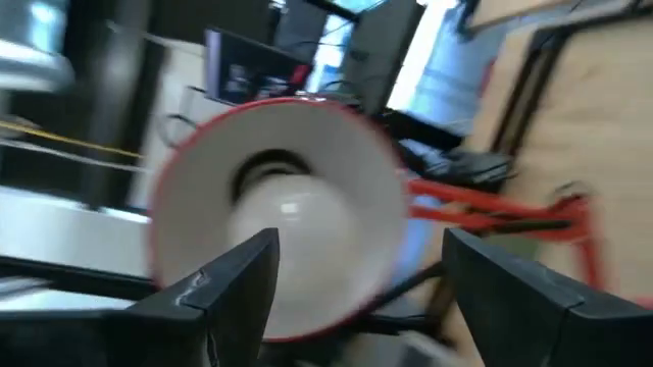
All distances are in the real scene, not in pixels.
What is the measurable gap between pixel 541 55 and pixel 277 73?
713 millimetres

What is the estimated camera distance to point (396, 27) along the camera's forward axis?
97.4 cm

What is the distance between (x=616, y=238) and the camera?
0.51 metres

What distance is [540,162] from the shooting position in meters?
0.67

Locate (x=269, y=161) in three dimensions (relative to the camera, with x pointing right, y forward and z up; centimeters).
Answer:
(-3.2, 16.4, 1.1)

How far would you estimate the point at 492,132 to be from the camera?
801 millimetres

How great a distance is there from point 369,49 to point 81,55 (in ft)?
8.66

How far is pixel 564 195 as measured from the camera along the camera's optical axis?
1.968 feet

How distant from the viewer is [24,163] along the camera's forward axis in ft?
8.87

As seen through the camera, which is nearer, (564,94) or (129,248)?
(564,94)

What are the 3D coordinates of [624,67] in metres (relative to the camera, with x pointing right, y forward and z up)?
(0.500, 0.562, 0.200)

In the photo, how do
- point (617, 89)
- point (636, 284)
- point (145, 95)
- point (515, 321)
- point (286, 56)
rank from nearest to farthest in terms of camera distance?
1. point (515, 321)
2. point (636, 284)
3. point (617, 89)
4. point (286, 56)
5. point (145, 95)

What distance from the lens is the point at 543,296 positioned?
0.06m

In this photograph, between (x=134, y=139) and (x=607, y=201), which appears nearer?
(x=607, y=201)

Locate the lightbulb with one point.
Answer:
(289, 229)

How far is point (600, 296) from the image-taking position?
6.2cm

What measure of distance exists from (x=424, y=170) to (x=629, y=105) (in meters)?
0.35

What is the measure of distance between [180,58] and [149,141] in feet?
2.46
